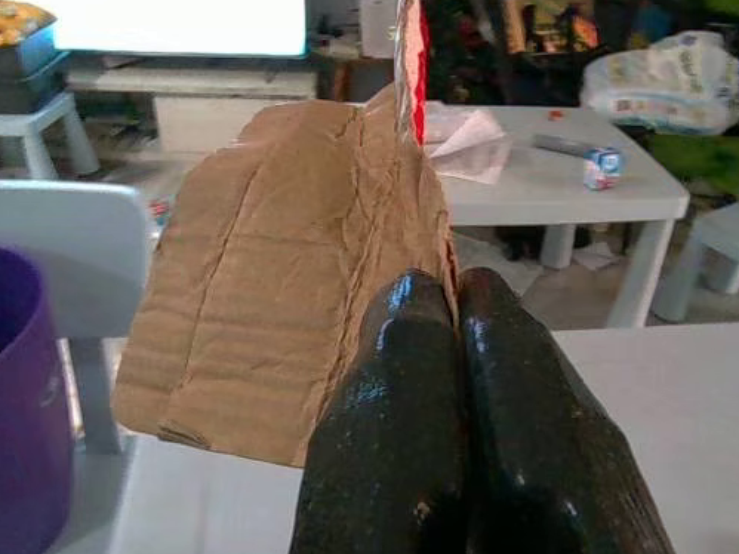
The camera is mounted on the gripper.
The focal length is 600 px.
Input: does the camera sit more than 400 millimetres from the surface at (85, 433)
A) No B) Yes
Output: B)
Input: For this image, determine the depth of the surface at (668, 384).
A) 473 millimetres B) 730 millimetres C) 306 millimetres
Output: C)
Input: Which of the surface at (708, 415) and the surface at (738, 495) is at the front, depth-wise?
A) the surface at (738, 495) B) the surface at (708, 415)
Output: A)
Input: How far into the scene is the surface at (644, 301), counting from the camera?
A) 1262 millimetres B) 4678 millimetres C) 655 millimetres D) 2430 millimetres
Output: A)
